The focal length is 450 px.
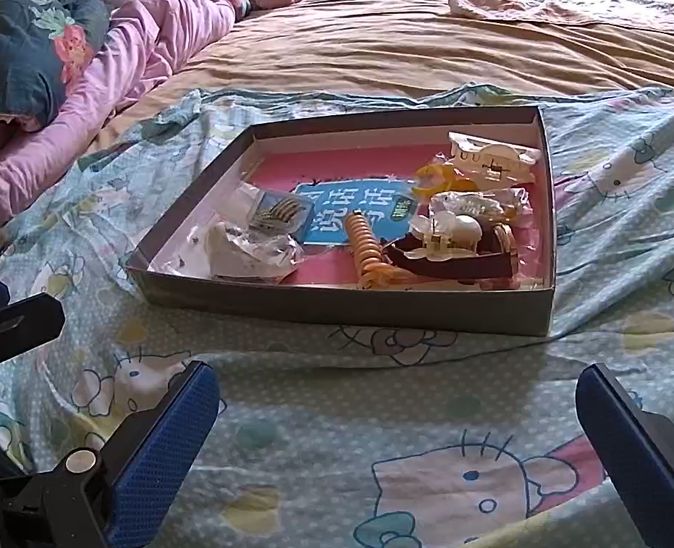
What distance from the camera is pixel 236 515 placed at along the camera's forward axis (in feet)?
0.642

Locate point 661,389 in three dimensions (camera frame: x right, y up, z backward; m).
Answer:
(0.156, -0.060, -0.170)

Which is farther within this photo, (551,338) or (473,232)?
(473,232)

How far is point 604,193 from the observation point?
0.284 meters

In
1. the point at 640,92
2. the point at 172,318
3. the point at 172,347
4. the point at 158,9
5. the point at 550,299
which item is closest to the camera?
the point at 550,299

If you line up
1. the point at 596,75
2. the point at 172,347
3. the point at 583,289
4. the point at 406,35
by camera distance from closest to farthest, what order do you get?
the point at 583,289, the point at 172,347, the point at 596,75, the point at 406,35

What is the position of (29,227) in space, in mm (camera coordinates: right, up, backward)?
(-451, 57, -530)

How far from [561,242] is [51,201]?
66.6cm

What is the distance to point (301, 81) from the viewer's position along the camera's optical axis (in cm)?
65.4

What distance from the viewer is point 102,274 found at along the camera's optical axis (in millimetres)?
386

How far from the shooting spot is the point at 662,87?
1.257 ft

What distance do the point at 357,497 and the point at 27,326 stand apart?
15.8cm

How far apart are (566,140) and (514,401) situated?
26.2cm

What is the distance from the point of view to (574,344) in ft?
0.699

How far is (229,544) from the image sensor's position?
18.5 cm

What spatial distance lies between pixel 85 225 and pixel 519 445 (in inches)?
20.29

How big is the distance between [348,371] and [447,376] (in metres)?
0.055

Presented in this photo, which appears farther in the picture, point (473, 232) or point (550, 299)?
point (473, 232)

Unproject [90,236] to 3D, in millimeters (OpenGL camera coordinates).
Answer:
(-289, 38, -460)

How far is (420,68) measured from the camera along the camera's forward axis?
58.3 cm

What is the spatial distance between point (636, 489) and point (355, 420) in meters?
0.162

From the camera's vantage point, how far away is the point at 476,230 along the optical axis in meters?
0.259

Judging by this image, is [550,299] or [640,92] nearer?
[550,299]
